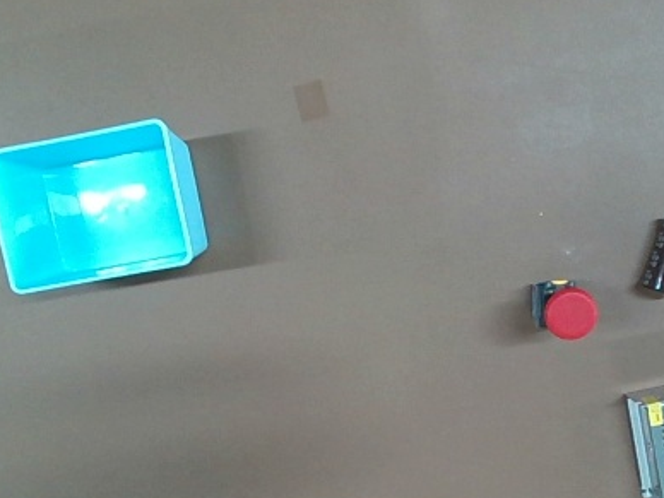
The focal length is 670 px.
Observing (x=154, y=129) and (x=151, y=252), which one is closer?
(x=154, y=129)

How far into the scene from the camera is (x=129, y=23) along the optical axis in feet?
1.882

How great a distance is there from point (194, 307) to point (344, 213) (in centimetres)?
15.4

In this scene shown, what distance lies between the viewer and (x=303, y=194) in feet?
1.858

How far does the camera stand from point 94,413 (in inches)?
23.32

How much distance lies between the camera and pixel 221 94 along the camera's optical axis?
56.9 centimetres

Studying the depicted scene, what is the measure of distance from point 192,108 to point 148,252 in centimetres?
12.7

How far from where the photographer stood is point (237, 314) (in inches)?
22.69

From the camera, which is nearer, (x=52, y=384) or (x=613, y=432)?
(x=613, y=432)

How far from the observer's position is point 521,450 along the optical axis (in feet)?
1.832

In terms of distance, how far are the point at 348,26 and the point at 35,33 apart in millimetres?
260

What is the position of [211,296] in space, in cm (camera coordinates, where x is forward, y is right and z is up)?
(57.8, -10.3, -4.2)

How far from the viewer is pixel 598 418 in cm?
55.1

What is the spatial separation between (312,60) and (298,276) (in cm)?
17.8

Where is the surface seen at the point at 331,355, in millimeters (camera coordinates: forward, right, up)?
(570, 0, -92)

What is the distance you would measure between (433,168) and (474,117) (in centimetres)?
5.3

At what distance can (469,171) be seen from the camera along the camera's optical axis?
55.2 cm

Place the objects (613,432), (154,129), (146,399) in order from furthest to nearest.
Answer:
1. (146,399)
2. (613,432)
3. (154,129)

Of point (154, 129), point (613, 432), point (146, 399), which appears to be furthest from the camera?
point (146, 399)

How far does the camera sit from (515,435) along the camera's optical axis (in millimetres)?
558

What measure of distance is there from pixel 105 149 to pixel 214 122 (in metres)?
0.090

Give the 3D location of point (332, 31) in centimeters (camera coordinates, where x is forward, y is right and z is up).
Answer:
(55.8, 0.2, 17.5)

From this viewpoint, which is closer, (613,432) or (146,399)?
(613,432)
